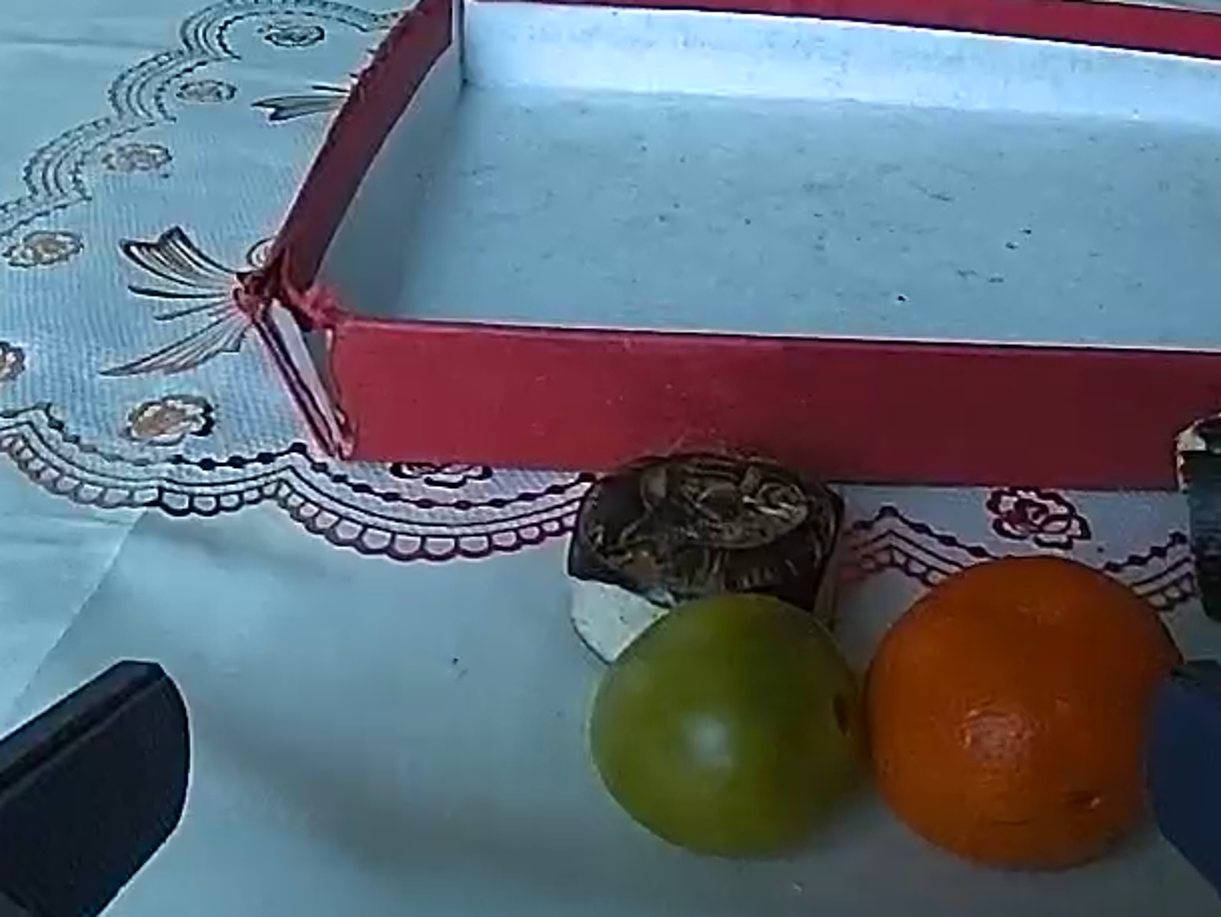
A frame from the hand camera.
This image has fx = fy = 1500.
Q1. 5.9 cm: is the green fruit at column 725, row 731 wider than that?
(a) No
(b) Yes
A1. (a) No

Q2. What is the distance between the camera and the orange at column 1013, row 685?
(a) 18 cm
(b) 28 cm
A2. (a) 18 cm

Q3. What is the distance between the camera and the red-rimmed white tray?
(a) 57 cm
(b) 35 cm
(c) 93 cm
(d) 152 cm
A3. (b) 35 cm

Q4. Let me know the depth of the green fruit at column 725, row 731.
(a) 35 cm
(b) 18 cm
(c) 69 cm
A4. (b) 18 cm

